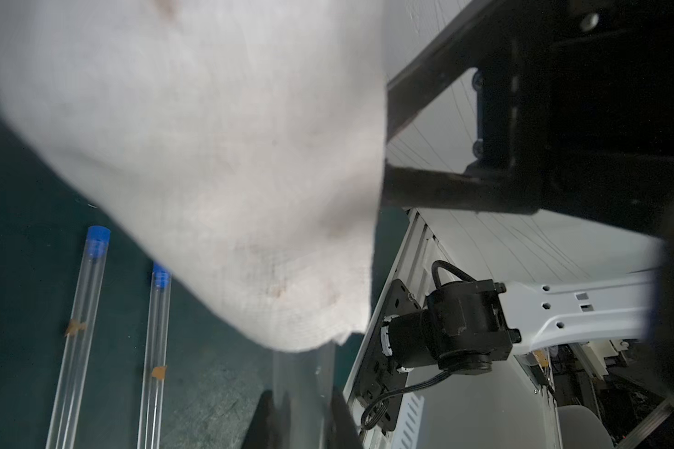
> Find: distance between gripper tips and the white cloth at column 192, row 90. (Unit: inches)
3.5 inches
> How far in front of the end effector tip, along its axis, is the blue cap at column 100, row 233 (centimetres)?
15.1 centimetres
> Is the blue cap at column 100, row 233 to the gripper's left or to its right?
left
